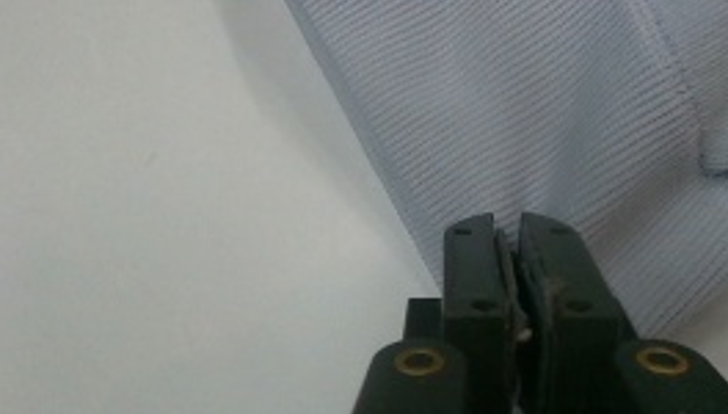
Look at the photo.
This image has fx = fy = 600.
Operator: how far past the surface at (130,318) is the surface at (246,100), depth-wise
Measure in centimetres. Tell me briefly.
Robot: Roughly 2.2 cm.
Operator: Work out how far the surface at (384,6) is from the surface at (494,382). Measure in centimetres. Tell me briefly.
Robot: They're about 8.4 cm apart.
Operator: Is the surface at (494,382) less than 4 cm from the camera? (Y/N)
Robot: N
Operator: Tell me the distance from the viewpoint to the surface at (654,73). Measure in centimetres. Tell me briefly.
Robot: 9.9 cm.
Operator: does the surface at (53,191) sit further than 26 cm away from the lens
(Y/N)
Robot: N
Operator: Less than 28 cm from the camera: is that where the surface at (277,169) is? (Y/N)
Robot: Y
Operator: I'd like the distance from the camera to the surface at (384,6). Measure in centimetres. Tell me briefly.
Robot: 12.8 cm, roughly.
